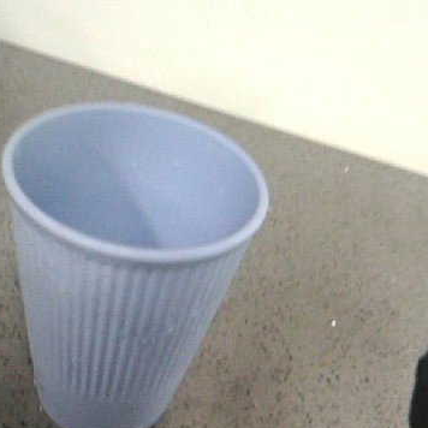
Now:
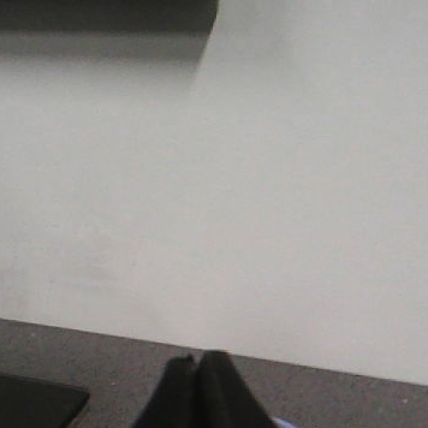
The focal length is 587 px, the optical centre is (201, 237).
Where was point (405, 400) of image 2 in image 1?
[347, 169]
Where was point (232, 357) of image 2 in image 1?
[165, 98]
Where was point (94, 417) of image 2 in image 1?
out of view
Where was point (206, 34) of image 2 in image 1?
out of view
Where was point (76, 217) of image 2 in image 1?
out of view
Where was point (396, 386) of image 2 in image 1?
[340, 154]
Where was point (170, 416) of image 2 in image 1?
on the gripper
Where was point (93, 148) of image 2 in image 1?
out of view
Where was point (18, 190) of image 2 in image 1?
out of view
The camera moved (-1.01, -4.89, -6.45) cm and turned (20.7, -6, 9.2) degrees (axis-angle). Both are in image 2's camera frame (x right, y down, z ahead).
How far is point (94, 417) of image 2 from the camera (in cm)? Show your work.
Match in image 1: out of view, so can't triangulate
Depth: about 45.9 cm
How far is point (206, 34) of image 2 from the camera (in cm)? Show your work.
Match in image 1: out of view, so can't triangulate
Depth: about 48.3 cm
